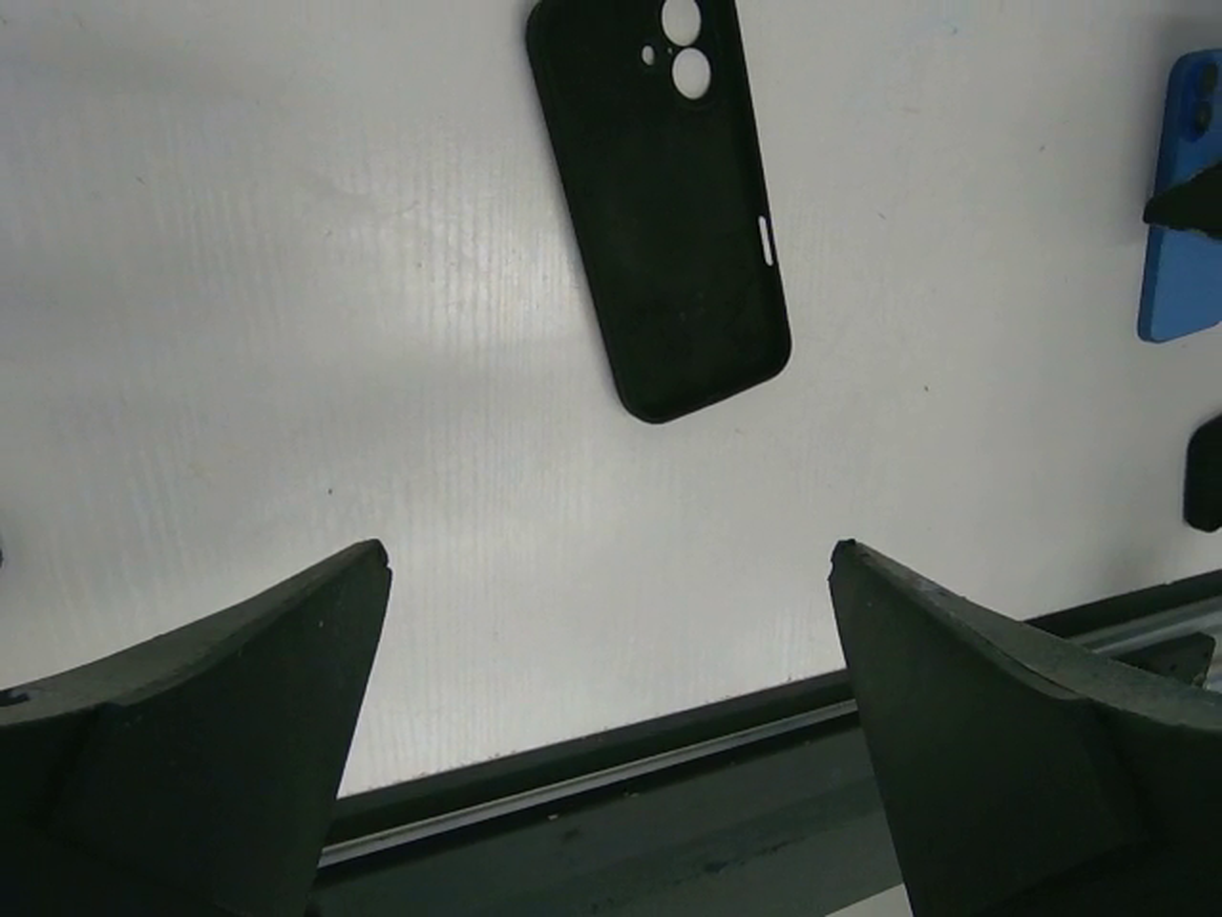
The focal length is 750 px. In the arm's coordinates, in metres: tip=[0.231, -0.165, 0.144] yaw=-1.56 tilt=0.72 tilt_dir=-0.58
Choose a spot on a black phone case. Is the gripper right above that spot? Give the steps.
Black phone case: at (659, 167)
Where the gripper would land: (446, 416)
Error right in the image: about 0.082 m
Error up in the image: about 0.084 m
Image right, in the arm's axes = (cos(yaw), sin(yaw)) = (cos(-1.56), sin(-1.56)) = (0.011, -1.000)
Image up, in the arm's axes = (-sin(yaw), cos(yaw)) = (1.000, 0.011)
Move = error right * image right + error up * image up = 0.082 * (0.011, -1.000) + 0.084 * (1.000, 0.011) = (0.085, -0.081) m
Goal = tip + move = (0.231, -0.165) + (0.085, -0.081) = (0.316, -0.246) m
Length of the move = sqrt(0.085^2 + (-0.081)^2) = 0.117 m
Lined up (within 0.02 m)? 0.117 >= 0.02, so no
